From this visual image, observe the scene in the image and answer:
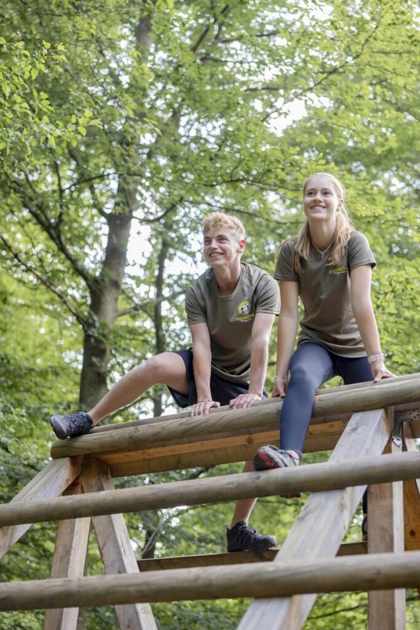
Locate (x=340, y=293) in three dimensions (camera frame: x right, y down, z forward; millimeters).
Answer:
(706, -115, 4012)

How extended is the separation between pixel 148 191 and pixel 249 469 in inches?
235

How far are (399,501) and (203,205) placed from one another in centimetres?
703

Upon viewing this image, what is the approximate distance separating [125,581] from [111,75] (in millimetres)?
7273

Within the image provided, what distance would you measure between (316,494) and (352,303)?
131 centimetres

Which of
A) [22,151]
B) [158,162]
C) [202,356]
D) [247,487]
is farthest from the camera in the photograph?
[158,162]

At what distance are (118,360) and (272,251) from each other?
2.62m

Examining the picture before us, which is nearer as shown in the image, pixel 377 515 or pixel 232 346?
pixel 377 515

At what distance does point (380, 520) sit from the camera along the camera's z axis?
317 centimetres

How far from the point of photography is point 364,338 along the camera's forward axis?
149 inches

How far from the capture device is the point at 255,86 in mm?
10695

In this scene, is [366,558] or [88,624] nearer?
[366,558]

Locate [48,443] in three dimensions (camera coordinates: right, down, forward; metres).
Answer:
(-2.39, 1.90, 10.95)

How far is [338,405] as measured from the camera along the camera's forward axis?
3.44 meters

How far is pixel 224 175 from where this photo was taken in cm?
938

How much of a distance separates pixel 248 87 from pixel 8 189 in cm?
402

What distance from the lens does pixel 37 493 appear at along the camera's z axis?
3.97m

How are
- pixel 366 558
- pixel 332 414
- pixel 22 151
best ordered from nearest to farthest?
pixel 366 558
pixel 332 414
pixel 22 151

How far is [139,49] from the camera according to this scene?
9.58 m

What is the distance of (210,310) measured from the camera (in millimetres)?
4555

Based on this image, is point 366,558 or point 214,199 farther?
point 214,199

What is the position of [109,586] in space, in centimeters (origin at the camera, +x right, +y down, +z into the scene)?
(-36, 98, 266)

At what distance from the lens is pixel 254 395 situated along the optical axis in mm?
3914
